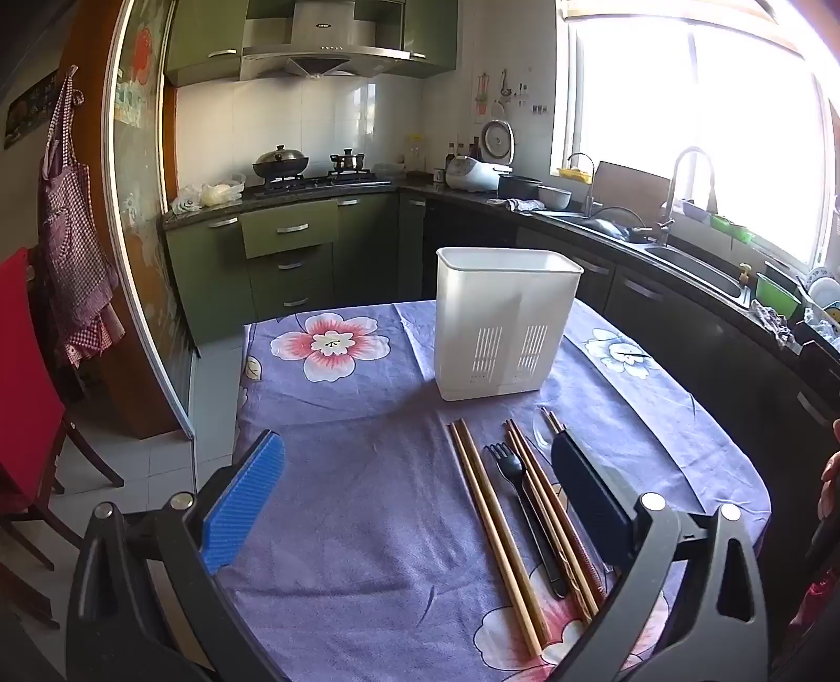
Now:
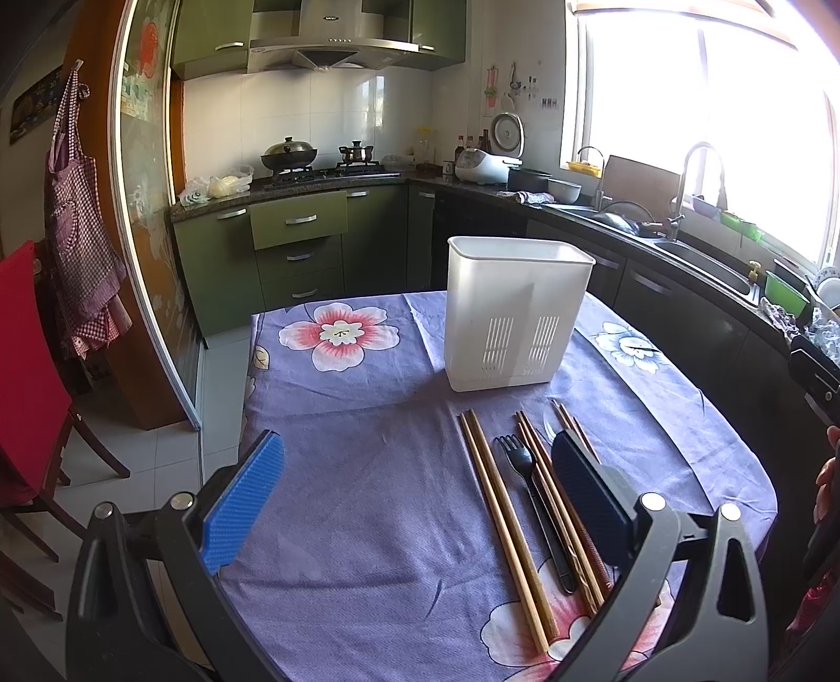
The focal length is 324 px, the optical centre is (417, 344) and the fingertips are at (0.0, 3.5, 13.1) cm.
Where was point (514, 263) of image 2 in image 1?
[502, 274]
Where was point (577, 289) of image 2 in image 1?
[565, 298]
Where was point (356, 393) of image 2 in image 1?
[347, 403]
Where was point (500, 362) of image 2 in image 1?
[489, 371]
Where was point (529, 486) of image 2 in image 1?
[519, 494]
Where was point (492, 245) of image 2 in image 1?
[480, 256]
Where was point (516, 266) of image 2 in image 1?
[504, 277]
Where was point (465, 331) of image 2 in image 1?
[454, 342]
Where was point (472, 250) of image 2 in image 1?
[460, 261]
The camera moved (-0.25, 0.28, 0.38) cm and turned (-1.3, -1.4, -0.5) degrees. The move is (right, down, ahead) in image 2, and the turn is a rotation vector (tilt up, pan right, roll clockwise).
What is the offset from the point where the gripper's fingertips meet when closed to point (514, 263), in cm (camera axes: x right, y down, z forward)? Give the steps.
Match in image 1: (502, 274)
Lens distortion: small
Without the rotation = (502, 274) rotated by (1.3, 1.4, 0.5) degrees = (512, 267)
Disparity in y = 267 - 263 = 4 px, too small to triangulate
Depth ≈ 26.2 cm
Right of the camera ≈ 8.4 cm
Down from the camera ≈ -6.9 cm
From the fingertips = (right, down, depth) - fingertips = (8.4, -6.9, 26.2) - (0.0, 3.5, 13.1) = (8.4, -10.4, 13.1) cm
Between the fingers? no
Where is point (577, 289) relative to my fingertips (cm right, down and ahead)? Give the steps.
Match in image 1: (565, 298)
Lens distortion: too large to triangulate
Depth ≈ 28.9 cm
Right of the camera ≈ 15.9 cm
Down from the camera ≈ -5.5 cm
From the fingertips = (right, down, depth) - fingertips = (15.9, -5.5, 28.9) - (0.0, 3.5, 13.1) = (15.9, -9.0, 15.8) cm
Between the fingers? no
